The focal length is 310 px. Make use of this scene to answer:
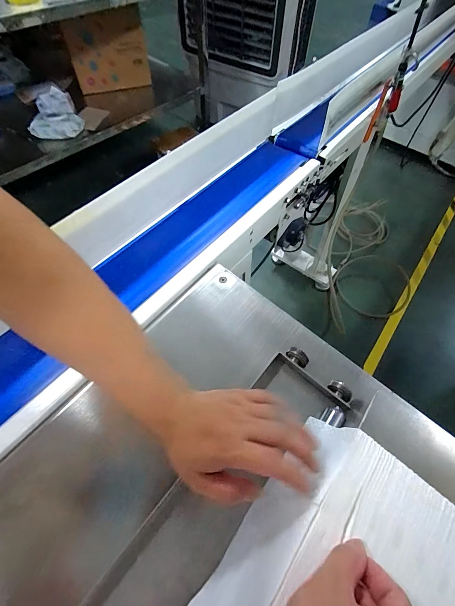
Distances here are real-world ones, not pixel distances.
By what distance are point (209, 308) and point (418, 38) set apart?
0.942 m

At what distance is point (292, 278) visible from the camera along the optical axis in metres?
1.462

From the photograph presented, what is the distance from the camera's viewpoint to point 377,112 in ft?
2.464

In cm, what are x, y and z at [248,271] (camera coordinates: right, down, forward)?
(4.5, -6.9, 64.1)

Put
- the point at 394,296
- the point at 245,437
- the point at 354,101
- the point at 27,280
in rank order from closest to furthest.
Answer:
the point at 27,280
the point at 245,437
the point at 354,101
the point at 394,296

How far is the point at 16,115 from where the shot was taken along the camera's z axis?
142.6cm

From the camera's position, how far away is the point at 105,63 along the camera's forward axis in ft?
4.510

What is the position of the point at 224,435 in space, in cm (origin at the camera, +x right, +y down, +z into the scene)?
(-0.1, 12.2, 29.5)

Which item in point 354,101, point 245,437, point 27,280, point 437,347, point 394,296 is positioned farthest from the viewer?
point 394,296

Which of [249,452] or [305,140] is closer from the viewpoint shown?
[249,452]

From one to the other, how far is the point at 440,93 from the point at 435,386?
150.9cm

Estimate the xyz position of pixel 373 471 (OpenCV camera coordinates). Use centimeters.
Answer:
(14.4, 16.4, 30.4)

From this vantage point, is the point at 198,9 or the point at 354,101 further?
the point at 198,9

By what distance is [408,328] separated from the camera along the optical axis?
1367 mm

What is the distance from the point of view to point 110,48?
1338 millimetres

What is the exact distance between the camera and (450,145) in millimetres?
1691

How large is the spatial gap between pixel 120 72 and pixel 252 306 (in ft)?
5.090

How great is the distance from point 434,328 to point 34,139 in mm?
1919

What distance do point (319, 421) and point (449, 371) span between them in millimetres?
1135

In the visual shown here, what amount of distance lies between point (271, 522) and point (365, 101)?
850mm

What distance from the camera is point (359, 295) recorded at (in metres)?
1.453

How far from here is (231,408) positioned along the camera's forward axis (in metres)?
0.316

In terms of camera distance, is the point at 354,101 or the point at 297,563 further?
the point at 354,101
